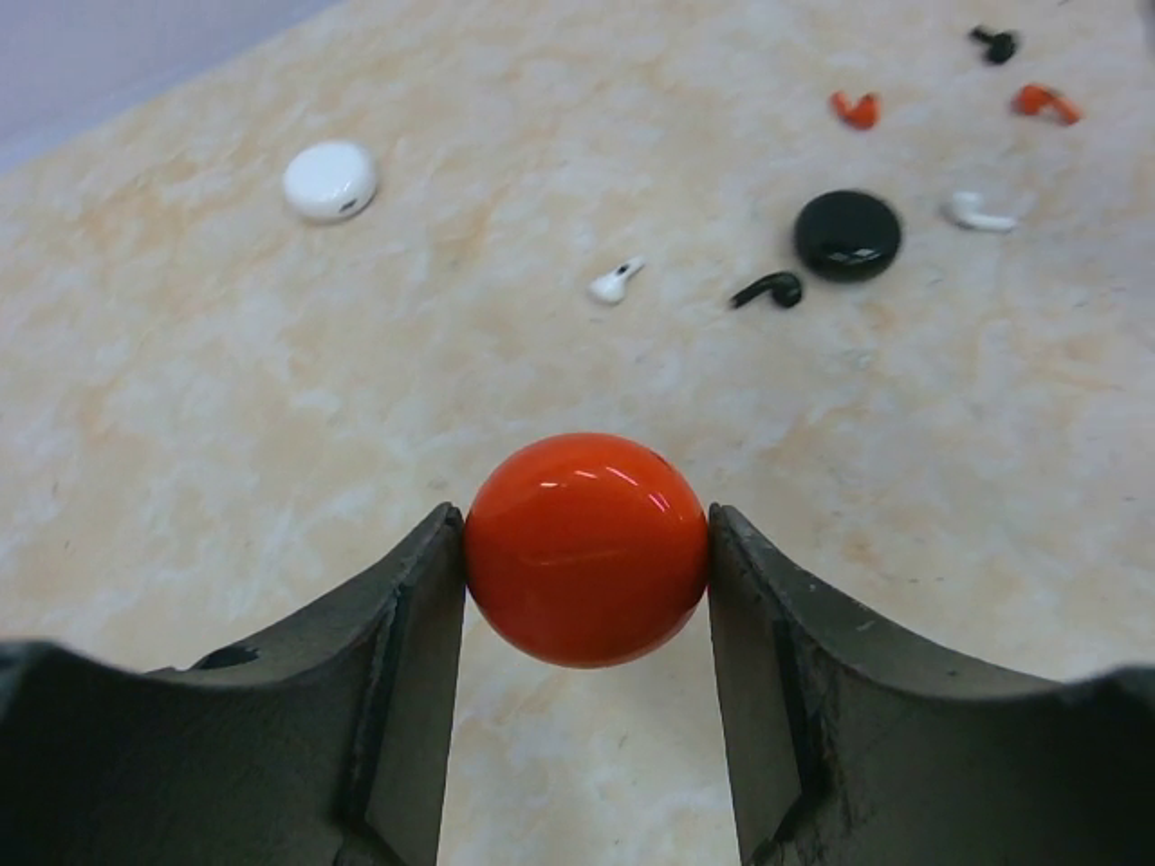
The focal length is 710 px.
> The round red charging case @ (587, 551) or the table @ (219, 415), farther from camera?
The table.
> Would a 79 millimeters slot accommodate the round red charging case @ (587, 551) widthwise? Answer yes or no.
Yes.
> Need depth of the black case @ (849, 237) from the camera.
318 millimeters.
